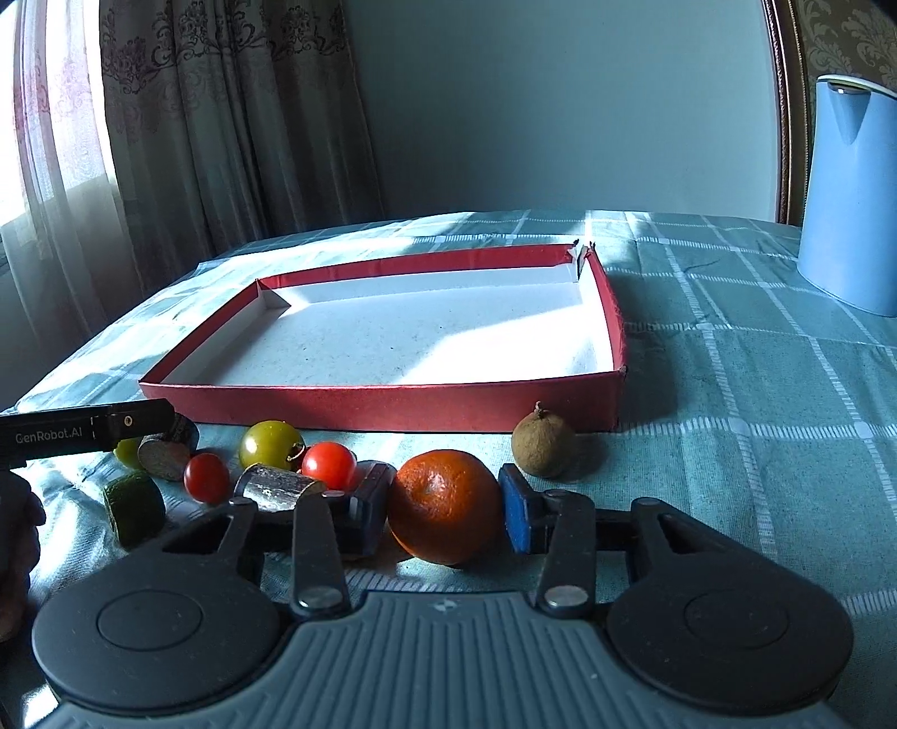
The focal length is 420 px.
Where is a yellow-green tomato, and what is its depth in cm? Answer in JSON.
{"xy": [269, 443], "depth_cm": 18.8}
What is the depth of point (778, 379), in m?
0.197
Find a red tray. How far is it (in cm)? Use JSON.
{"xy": [393, 404], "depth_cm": 21.1}
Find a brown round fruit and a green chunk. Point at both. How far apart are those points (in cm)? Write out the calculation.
Brown round fruit: at (541, 443), depth ≈ 17.2 cm
Green chunk: at (135, 508), depth ≈ 15.8 cm
Offset in the image plane ≈ 19.6 cm
Depth offset = 17.2 − 15.8 = 1.4 cm
Straight-line distance = √(offset in the image plane² + depth offset²) = √(19.6² + 1.4²) = 19.6 cm
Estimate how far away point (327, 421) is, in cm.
22.7
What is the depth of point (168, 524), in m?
0.173
